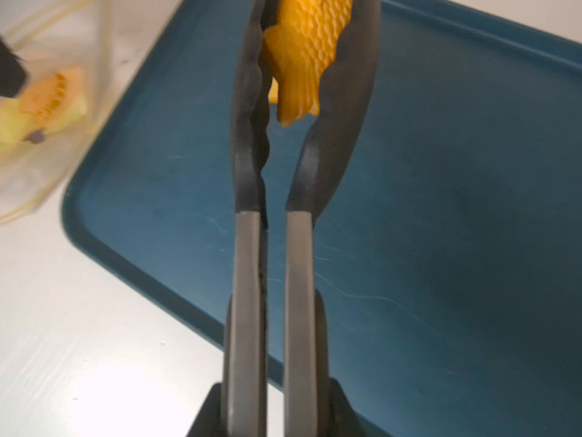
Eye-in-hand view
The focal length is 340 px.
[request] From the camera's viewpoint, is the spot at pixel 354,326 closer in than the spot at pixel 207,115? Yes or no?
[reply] Yes.
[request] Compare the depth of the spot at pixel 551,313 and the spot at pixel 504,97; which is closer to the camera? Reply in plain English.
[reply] The spot at pixel 551,313, it seems.
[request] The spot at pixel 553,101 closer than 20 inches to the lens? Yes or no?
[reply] Yes.
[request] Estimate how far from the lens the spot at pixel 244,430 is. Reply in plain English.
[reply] 2.8 inches or so.
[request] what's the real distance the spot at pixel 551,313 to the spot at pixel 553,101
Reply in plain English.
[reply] Around 5.1 inches.
